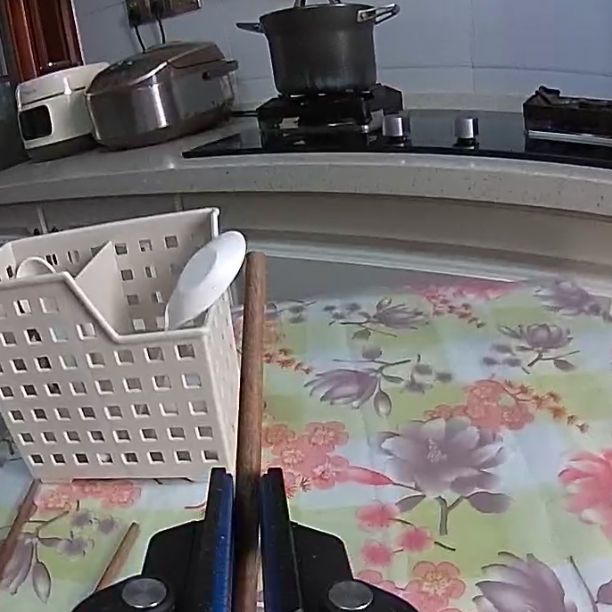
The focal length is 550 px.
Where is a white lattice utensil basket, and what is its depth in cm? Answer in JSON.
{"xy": [95, 397], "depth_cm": 30.8}
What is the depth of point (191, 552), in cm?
9.1
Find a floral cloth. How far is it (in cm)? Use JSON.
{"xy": [500, 462], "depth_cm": 30.8}
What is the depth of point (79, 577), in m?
0.280
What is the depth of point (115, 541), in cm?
30.2
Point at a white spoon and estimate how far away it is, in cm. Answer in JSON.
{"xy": [213, 268], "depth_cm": 29.3}
